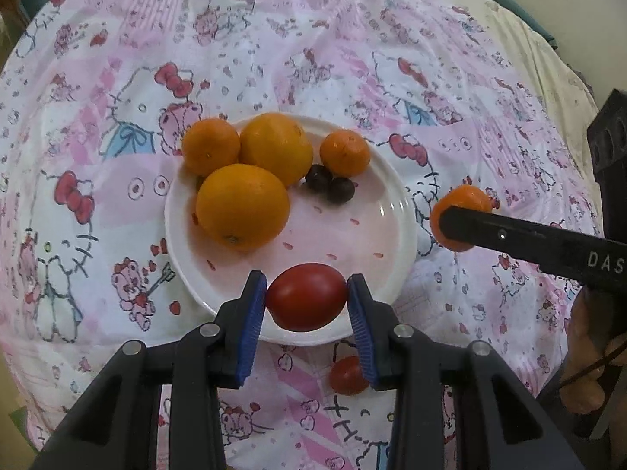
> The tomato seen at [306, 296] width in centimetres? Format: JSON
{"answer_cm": 3.7}
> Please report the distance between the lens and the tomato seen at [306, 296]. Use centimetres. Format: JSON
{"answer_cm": 10.9}
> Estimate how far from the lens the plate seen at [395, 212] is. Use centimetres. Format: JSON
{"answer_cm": 22.4}
